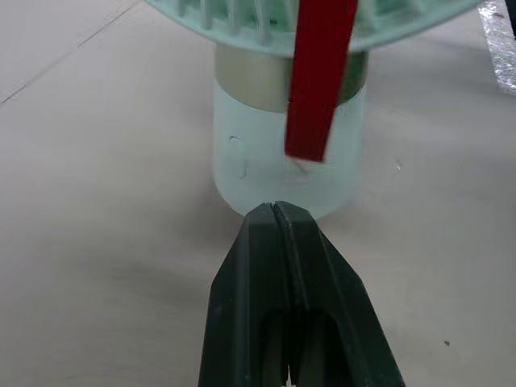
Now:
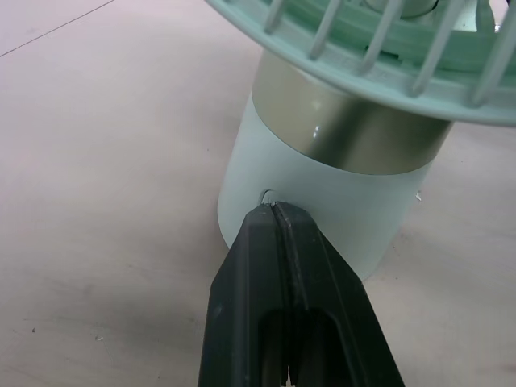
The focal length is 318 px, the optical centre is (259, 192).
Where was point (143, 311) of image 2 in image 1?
[189, 261]
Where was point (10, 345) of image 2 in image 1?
[102, 286]
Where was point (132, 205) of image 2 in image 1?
[171, 187]
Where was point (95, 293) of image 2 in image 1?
[153, 251]
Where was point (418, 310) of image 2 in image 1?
[393, 254]
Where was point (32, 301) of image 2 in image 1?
[111, 258]
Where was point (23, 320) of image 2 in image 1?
[108, 270]
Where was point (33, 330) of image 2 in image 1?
[115, 277]
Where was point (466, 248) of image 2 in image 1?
[437, 207]
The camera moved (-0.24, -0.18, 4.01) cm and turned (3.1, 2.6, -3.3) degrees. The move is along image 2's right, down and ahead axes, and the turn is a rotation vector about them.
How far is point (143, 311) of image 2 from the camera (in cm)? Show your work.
Same point in image 1: (189, 261)
Lens distortion: small
Without the rotation = (189, 261) rotated by (-3.1, -2.6, 3.3) degrees = (168, 275)
Parallax in y = 275 − 311 = -36 px
Pixels from centre = 275 − 192 = 83 px
Depth = (focal length × move down − pixels from centre × move ahead) / parallax = (318 × (-0.18) − 83 × 4.01) / (-36) = (-57.24 − 332.83) / (-36) = -390.07 / (-36) = 10.8 cm
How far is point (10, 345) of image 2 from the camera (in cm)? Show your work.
Same point in image 1: (102, 286)
Lens distortion: small
Without the rotation = (102, 286) rotated by (-3.1, -2.6, 3.3) degrees = (75, 298)
Parallax in x = 75 − 10 = 65 px
Pixels from centre = 75 − 259 = -184 px
Depth = (focal length × move right − pixels from centre × move ahead) / parallax = (318 × (-0.24) − (-184) × 4.01) / 65 = (-76.32 − (-737.84)) / 65 = 661.52 / 65 = 10.2 cm
